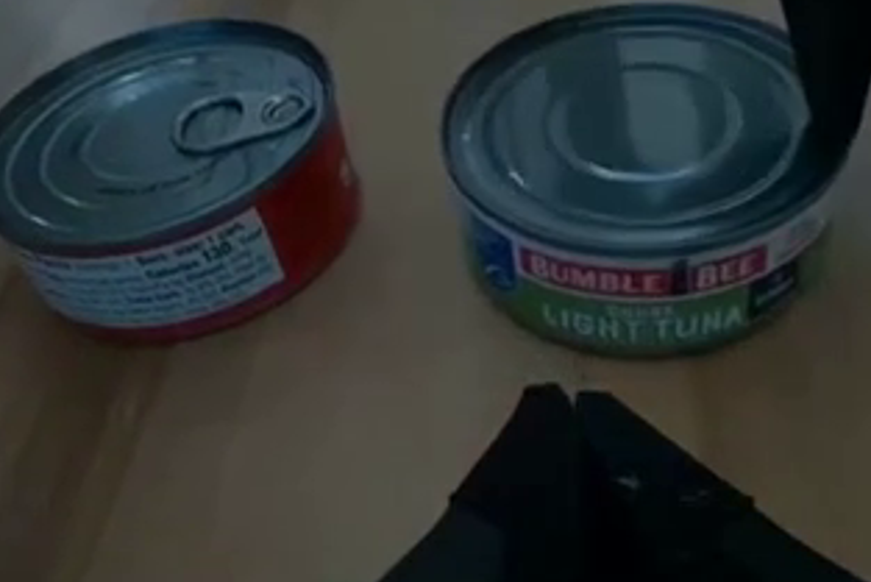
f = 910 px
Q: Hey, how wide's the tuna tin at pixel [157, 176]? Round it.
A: 3 inches.
